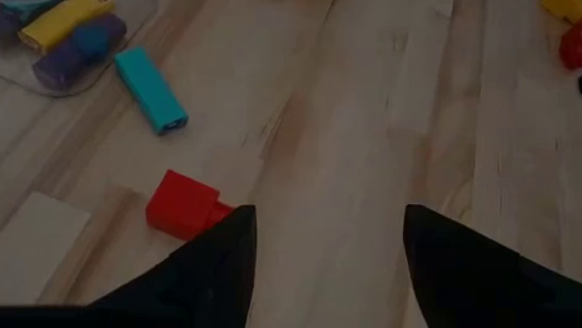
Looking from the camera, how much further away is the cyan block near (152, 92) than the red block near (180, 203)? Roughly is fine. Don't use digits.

fifty-two millimetres

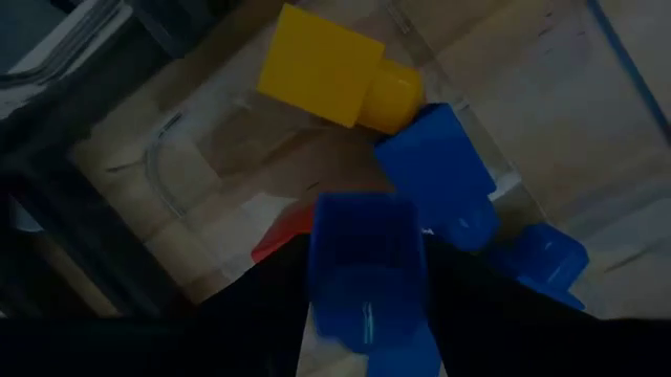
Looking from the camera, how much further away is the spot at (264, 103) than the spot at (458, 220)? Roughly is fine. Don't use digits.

twenty-seven millimetres

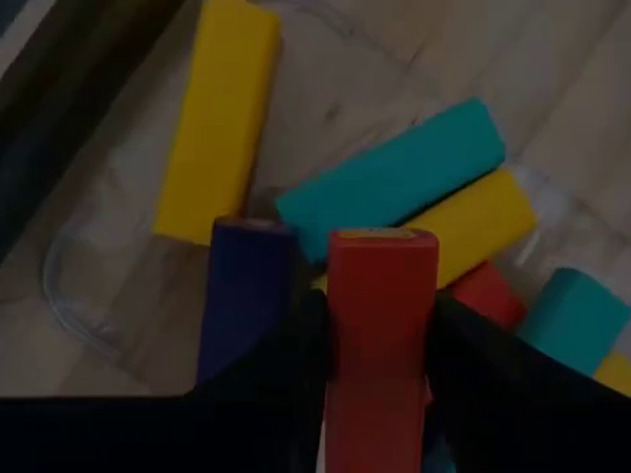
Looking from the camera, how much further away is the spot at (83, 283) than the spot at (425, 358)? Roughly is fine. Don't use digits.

fifty-nine millimetres

